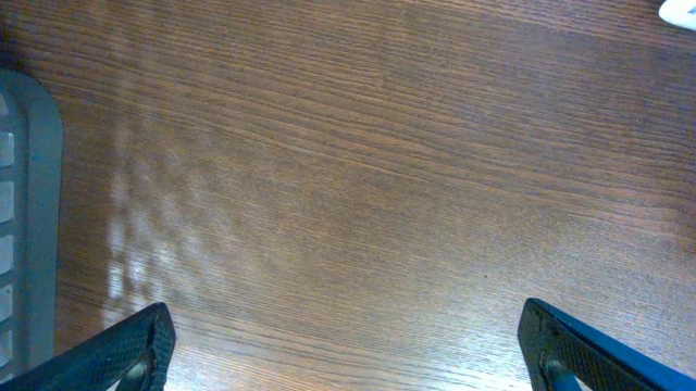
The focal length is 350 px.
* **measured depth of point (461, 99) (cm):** 22
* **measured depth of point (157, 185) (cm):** 26
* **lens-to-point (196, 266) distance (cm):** 27
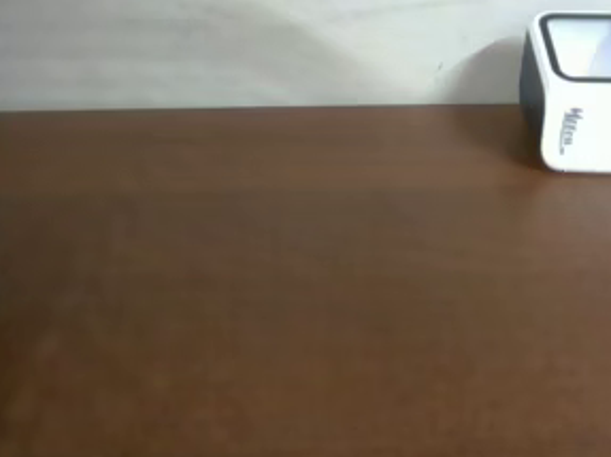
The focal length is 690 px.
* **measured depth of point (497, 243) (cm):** 44
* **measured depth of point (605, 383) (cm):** 34
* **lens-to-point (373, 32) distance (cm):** 60
